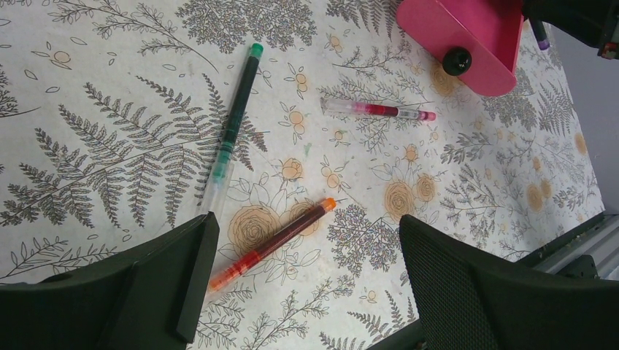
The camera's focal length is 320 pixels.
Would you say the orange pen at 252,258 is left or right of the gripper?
Left.

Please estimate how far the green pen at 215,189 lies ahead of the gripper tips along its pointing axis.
1.8 inches.

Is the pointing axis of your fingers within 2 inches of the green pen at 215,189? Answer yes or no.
No.

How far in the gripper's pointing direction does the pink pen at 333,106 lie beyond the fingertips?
5.5 inches.

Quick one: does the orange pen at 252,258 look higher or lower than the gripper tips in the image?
Lower.

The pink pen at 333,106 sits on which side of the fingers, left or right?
Right.

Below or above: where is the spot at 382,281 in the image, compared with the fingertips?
Below.

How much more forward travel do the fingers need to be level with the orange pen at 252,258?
0.5 inches.

